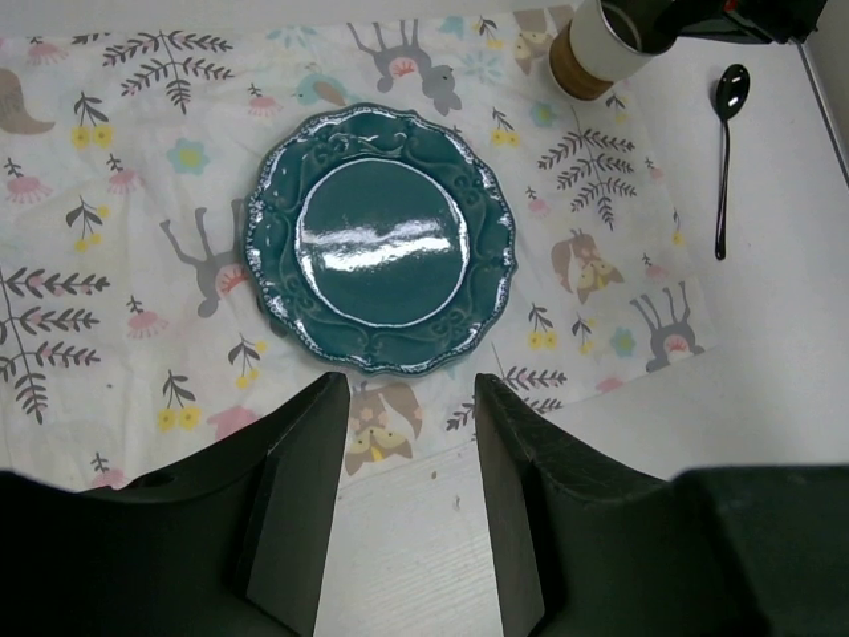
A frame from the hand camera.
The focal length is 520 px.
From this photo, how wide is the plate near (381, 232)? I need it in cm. The plate near (381, 232) is approximately 20.0cm in width.
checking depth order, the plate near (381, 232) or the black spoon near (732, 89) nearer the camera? In this photo, of the plate near (381, 232) and the black spoon near (732, 89), the one closer to the camera is the plate.
